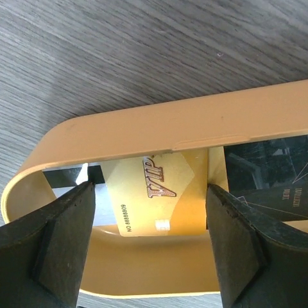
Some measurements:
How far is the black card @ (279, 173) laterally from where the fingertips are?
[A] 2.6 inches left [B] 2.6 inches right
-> B
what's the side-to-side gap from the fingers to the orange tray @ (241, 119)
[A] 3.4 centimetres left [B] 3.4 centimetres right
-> B
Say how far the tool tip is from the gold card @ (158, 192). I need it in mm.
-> 6 millimetres
